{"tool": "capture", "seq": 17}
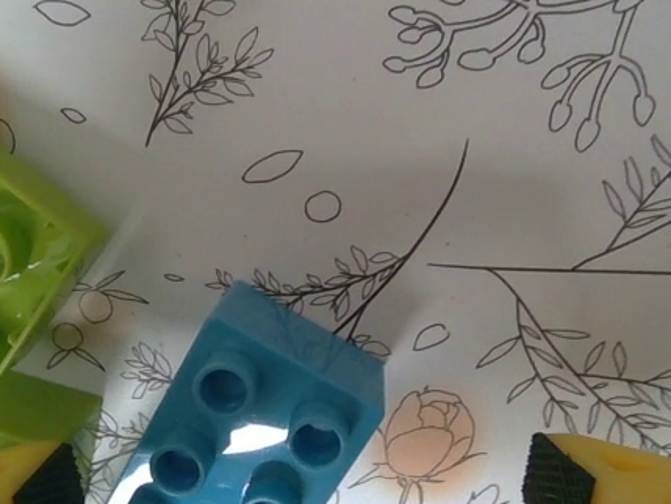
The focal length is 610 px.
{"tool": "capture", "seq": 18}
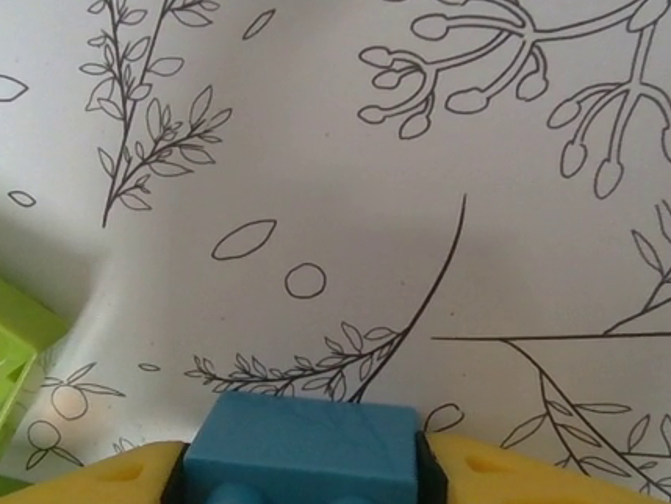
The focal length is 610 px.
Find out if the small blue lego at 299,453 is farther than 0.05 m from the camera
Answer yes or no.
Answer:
yes
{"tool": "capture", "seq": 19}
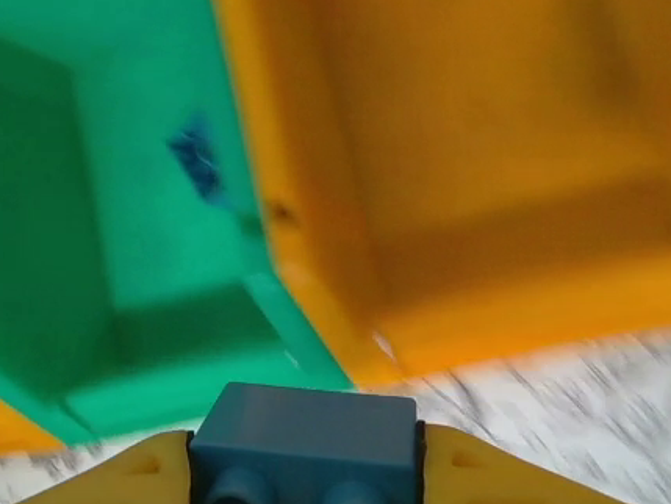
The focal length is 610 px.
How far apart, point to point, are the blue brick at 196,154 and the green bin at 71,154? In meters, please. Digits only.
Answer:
0.070
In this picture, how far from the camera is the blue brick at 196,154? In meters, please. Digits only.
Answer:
0.233
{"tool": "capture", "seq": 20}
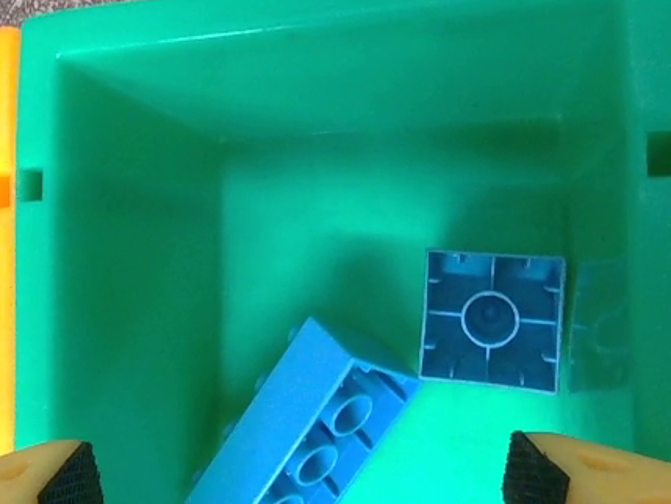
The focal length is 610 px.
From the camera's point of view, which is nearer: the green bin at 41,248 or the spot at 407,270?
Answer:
green bin at 41,248
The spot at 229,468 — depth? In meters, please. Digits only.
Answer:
0.153
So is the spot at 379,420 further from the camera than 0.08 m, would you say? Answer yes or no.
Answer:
yes
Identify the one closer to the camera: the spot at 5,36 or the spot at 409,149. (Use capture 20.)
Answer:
spot at 5,36
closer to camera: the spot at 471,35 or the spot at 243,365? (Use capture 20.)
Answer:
spot at 471,35
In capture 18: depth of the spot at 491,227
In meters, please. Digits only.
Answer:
0.088
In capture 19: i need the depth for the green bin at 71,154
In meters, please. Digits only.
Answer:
0.263
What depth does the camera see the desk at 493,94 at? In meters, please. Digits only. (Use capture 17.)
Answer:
0.101
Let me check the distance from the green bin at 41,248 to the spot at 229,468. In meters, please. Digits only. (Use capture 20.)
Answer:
0.073
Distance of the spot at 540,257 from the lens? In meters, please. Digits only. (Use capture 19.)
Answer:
0.215
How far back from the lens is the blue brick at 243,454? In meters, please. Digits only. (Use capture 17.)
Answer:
0.099
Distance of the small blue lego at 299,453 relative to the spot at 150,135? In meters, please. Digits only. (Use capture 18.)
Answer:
0.051
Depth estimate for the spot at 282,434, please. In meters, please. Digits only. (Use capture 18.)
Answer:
0.089
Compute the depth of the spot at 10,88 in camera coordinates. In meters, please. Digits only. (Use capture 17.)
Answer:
0.105
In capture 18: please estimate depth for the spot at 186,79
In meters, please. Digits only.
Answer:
0.087
